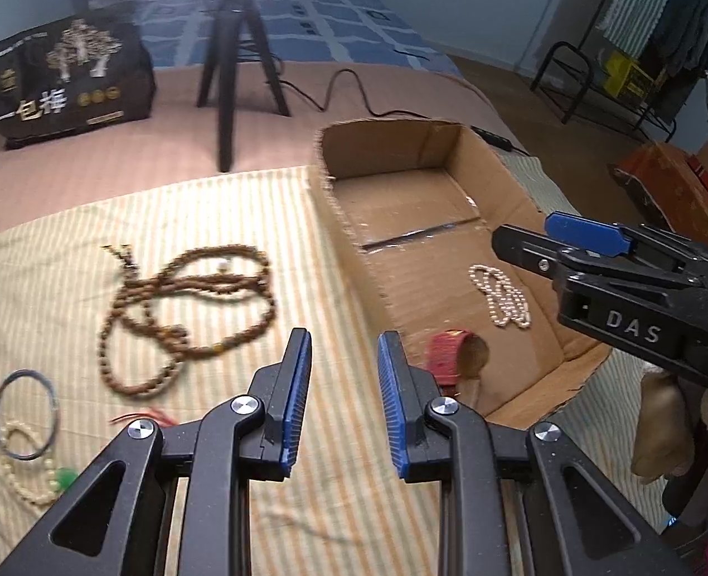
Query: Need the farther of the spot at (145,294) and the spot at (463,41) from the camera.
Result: spot at (463,41)
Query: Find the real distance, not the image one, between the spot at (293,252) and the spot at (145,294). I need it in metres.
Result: 0.120
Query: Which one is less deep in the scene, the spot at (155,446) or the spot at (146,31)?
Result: spot at (155,446)
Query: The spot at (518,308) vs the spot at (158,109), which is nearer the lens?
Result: spot at (518,308)
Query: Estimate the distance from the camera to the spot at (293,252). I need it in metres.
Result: 0.270
